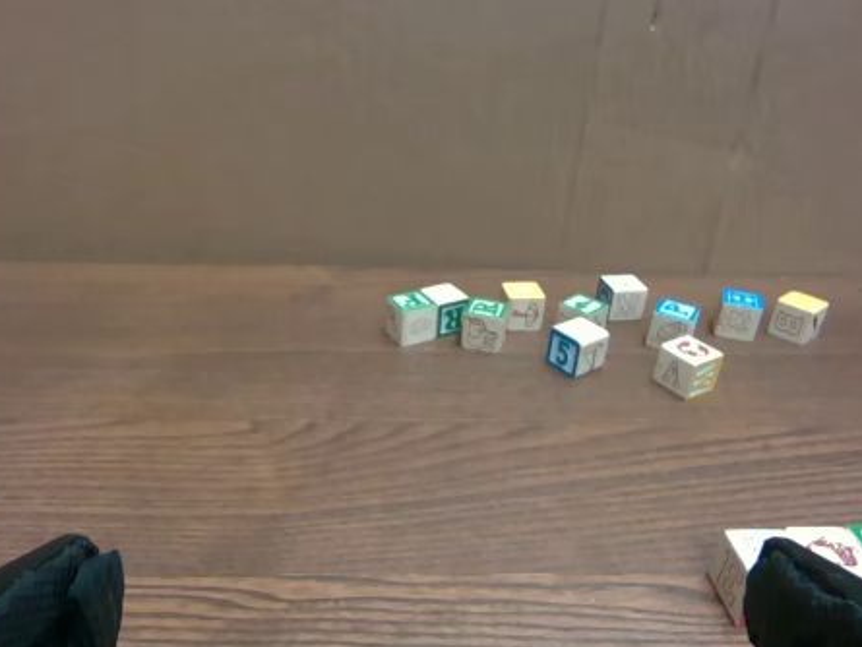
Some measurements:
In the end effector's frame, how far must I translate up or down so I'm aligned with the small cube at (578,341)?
Down: 118 millimetres
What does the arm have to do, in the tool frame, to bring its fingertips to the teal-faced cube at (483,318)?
Right: 54 millimetres / down: 115 millimetres / forward: 367 millimetres
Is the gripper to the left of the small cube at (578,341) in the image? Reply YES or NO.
YES
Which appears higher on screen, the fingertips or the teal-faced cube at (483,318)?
The teal-faced cube at (483,318)
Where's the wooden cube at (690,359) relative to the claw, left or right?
Right
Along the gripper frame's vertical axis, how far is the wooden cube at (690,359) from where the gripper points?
Down: 122 millimetres
